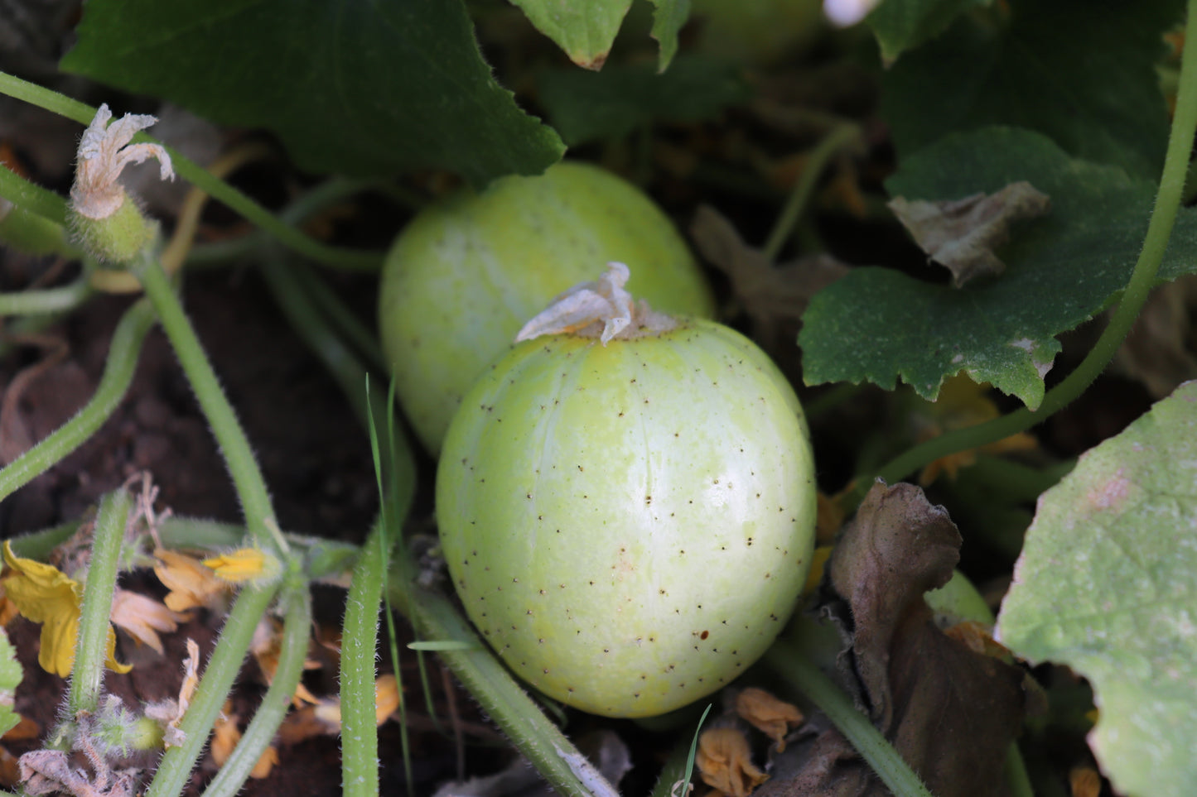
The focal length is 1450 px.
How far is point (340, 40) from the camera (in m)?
0.312
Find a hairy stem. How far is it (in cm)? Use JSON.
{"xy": [213, 407], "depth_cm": 29.8}
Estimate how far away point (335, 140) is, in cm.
33.9
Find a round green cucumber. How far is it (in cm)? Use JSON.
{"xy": [629, 512], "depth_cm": 26.1}
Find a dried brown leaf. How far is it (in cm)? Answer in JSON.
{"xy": [970, 228], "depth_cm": 30.4}
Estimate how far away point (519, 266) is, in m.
0.323
